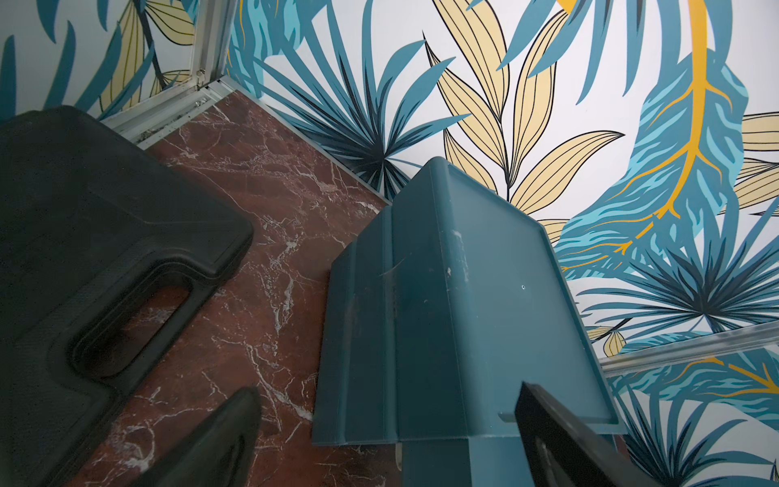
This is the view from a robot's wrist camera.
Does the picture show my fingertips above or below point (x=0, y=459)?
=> In the picture, the fingertips are above point (x=0, y=459).
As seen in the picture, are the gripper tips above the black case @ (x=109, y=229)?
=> No.
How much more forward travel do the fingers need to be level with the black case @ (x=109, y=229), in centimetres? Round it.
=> 13 centimetres forward.
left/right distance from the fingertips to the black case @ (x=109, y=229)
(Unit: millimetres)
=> It's 220 millimetres to the left.
